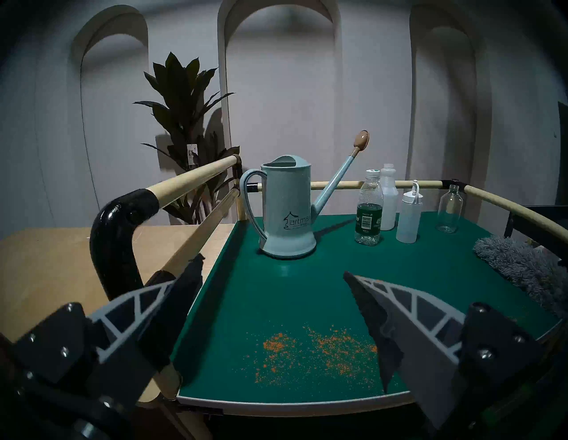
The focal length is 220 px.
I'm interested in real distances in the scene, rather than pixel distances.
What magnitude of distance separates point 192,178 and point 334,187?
1.253 ft

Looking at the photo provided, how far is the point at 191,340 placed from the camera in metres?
0.29

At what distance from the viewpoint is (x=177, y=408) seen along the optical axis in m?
0.22

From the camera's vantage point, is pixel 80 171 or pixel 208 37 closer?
pixel 208 37

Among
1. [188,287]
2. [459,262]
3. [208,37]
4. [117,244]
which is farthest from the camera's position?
[208,37]

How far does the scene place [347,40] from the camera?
1238mm

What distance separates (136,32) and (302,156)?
5.398ft

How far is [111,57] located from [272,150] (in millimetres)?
1532

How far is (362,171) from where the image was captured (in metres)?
1.53

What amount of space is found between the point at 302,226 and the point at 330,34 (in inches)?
65.07

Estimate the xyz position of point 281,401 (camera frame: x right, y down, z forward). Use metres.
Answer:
(0.002, 0.197, 0.207)

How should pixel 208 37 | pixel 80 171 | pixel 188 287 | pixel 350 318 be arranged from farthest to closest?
pixel 80 171 > pixel 208 37 > pixel 350 318 > pixel 188 287

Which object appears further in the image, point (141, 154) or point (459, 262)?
point (141, 154)

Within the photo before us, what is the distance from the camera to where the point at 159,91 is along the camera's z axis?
3.449 feet

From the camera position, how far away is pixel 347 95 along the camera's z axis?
136.3 cm

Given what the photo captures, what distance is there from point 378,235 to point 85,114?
2334mm

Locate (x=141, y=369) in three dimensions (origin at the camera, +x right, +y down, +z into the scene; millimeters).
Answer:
(-46, 50, 60)

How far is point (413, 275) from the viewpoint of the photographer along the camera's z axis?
1.338 ft

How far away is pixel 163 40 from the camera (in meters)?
1.20

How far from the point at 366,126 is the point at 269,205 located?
50.77 inches

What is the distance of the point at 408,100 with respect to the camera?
4.455 feet

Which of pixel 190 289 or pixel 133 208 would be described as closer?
pixel 190 289

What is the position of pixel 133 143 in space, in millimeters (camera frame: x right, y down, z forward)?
(-1168, -603, 1590)
